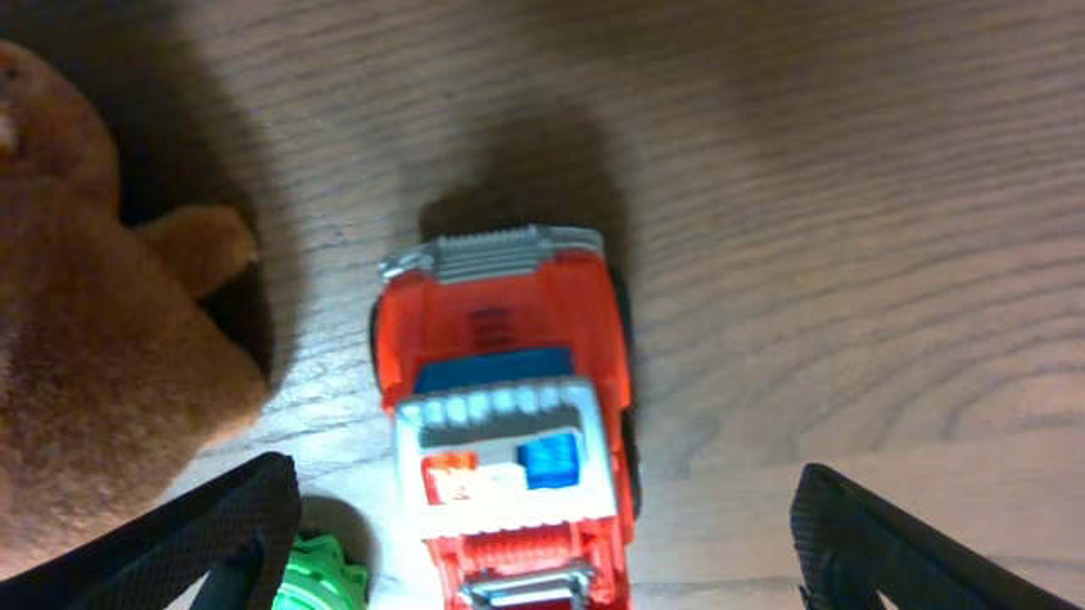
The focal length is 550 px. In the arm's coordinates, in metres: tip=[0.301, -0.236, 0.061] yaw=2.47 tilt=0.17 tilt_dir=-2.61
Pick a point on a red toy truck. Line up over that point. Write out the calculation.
Red toy truck: pixel (499, 327)
Where the gripper would land: (535, 492)
Offset right in the image ≈ -0.007 m
Offset up in the image ≈ 0.023 m
Image right, in the arm's axes = (cos(yaw), sin(yaw)) = (cos(2.47), sin(2.47)) = (-0.783, 0.622)
Image up, in the arm's axes = (-sin(yaw), cos(yaw)) = (-0.622, -0.783)
Move = offset right × image right + offset up × image up = -0.007 × (-0.783, 0.622) + 0.023 × (-0.622, -0.783) = (-0.009, -0.022) m
Target = tip + move = (0.301, -0.236) + (-0.009, -0.022) = (0.292, -0.258) m
Length of the move = √((-0.009)² + (-0.022)²) = 0.024 m
Lined up before moving (within 0.02 m)? 0.024 ≥ 0.02, so no
